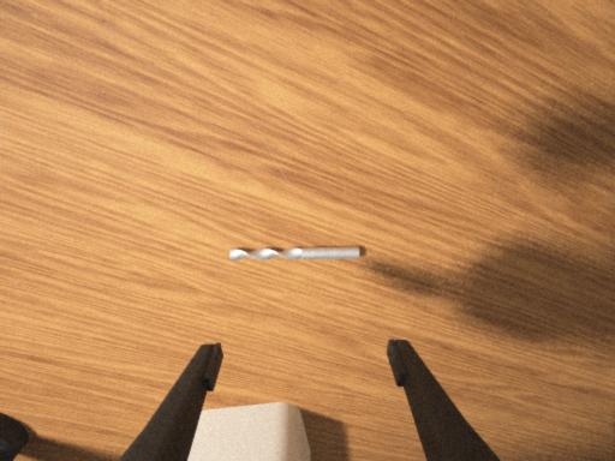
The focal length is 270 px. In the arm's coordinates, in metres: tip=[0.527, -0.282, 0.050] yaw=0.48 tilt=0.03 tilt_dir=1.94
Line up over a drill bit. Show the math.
Drill bit: at (298, 253)
Going straight down, the gripper lands at: (302, 234)
Error right in the image ≈ -0.004 m
Error up in the image ≈ -0.014 m
Image right, in the arm's axes = (cos(yaw), sin(yaw)) = (cos(0.48), sin(0.48)) = (0.887, 0.462)
Image up, in the arm's axes = (-sin(yaw), cos(yaw)) = (-0.462, 0.887)
Move = error right · image right + error up · image up = -0.004 · (0.887, 0.462) + (-0.014) · (-0.462, 0.887) = (0.003, -0.014) m
Target = tip + move = (0.527, -0.282) + (0.003, -0.014) = (0.530, -0.296) m
Length of the move = √(0.003² + (-0.014)²) = 0.014 m
Already lined up (within 0.02 m)? 0.014 < 0.02, so yes
